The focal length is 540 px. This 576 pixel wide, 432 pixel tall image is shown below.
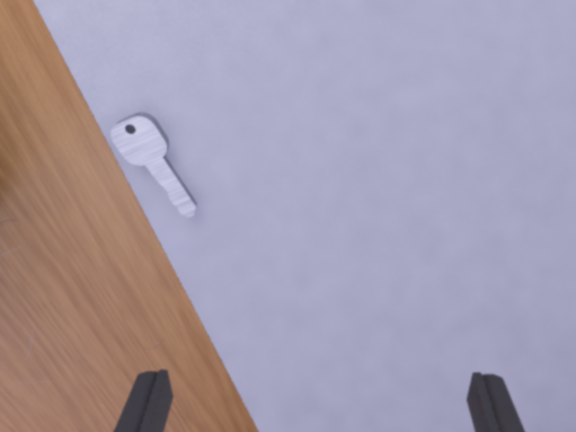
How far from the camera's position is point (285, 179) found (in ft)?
0.689

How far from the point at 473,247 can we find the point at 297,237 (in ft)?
0.244

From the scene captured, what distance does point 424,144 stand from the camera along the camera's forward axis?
197 mm

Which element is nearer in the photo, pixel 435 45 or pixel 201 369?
pixel 435 45

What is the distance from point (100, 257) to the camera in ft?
0.783

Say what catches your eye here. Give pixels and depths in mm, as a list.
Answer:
- key (152,156): 204 mm

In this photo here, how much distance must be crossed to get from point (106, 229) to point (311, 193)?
0.089 metres

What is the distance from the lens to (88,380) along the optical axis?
286 mm

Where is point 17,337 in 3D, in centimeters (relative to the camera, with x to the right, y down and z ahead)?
(-13.3, 6.0, 27.1)

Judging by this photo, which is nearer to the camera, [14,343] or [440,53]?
[440,53]

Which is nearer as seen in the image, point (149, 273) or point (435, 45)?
point (435, 45)

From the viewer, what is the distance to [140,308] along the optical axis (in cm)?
25.4

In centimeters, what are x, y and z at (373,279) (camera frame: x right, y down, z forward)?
(3.8, 2.8, 23.5)

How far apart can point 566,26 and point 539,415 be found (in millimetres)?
204

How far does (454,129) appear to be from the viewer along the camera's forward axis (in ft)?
0.631

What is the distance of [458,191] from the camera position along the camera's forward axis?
20.7cm

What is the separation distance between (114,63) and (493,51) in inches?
5.12

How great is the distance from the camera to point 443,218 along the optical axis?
0.214 meters
